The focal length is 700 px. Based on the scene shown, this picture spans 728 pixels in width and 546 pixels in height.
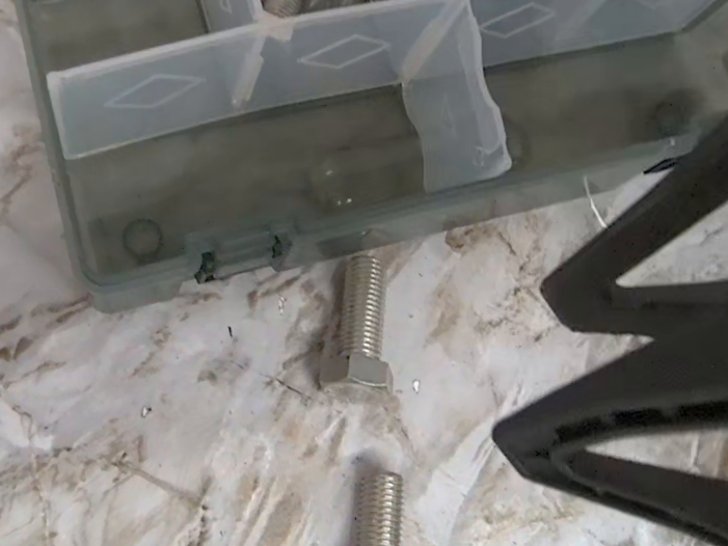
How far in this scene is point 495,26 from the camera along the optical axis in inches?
11.60

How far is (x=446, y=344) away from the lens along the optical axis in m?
0.29

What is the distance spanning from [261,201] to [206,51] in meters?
0.07

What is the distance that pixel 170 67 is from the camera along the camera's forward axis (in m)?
0.23

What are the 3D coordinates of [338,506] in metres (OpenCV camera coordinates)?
(-0.011, 0.079, 0.254)

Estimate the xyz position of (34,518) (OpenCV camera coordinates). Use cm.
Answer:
(-11.1, 7.8, 21.6)

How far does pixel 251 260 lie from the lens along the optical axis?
22.8cm

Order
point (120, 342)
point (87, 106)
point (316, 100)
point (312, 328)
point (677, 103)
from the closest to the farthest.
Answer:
point (87, 106) → point (120, 342) → point (312, 328) → point (316, 100) → point (677, 103)

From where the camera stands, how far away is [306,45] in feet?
0.82

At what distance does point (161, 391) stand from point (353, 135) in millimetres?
127

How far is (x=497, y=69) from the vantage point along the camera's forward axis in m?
0.33

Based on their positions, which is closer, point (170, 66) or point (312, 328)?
point (170, 66)

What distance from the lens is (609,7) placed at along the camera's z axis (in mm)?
318

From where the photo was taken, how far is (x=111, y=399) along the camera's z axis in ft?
0.78

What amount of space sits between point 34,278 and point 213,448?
3.43 inches

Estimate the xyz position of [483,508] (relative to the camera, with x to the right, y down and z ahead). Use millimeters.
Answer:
(41, 83, 274)

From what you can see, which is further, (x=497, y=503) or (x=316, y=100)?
(x=316, y=100)

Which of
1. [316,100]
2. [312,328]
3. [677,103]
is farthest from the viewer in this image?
[677,103]

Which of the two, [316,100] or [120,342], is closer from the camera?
[120,342]

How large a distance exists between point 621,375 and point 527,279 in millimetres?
177

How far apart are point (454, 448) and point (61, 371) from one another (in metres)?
0.15

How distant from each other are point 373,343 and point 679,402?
150 millimetres

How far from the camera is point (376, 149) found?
30.1cm
